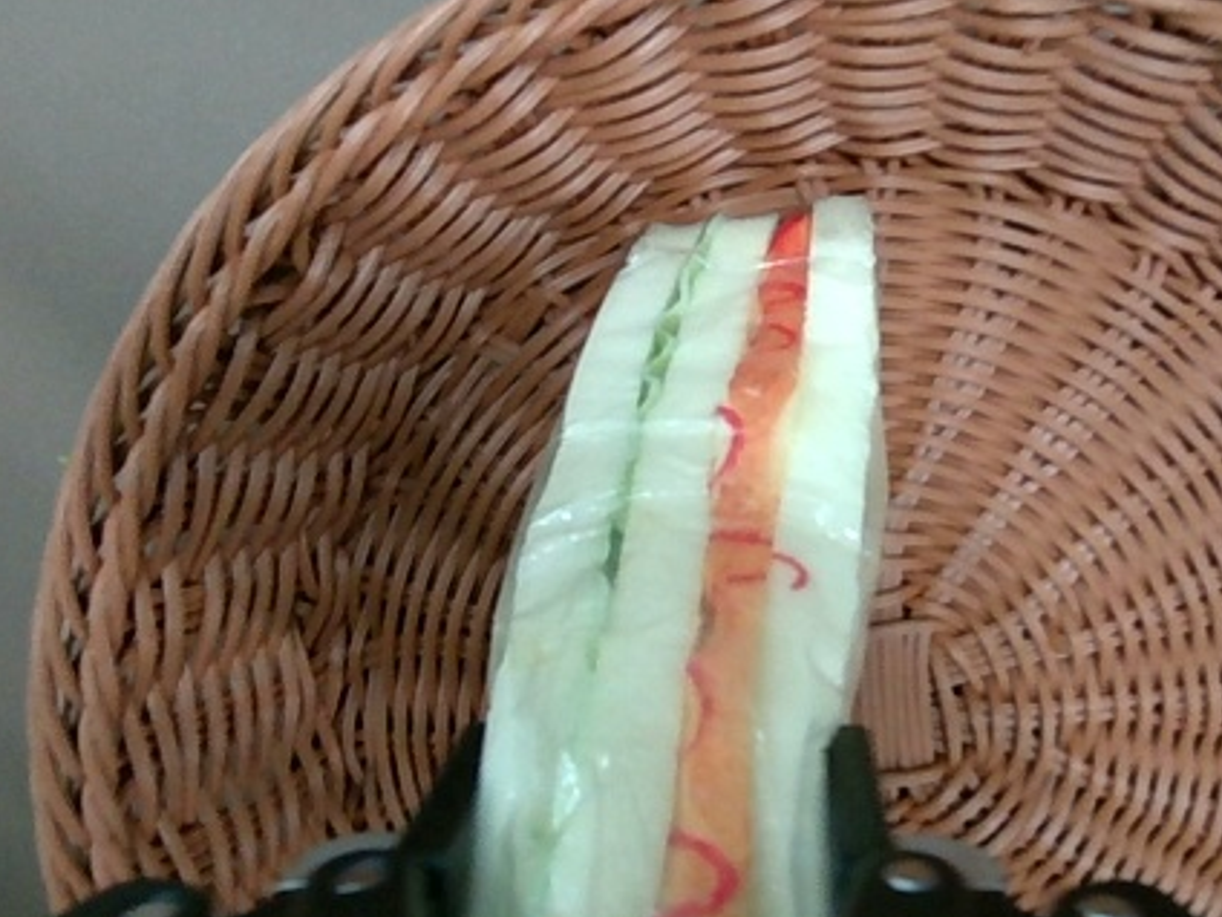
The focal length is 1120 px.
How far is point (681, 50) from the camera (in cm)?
18.8
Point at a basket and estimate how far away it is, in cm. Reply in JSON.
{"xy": [1209, 439], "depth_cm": 22.7}
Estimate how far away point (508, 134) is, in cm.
18.9
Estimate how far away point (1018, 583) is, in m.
0.228
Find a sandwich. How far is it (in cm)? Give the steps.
Position in the image: (696, 612)
Opposite edges: (497, 628), (858, 672)
Span in pixels = √((858 - 497)² + (672 - 628)²) = 364 px
True span ≈ 5.1 cm
Depth = focal length · true span / span in pixels = 1120 · 5.1 / 364 = 15.7 cm
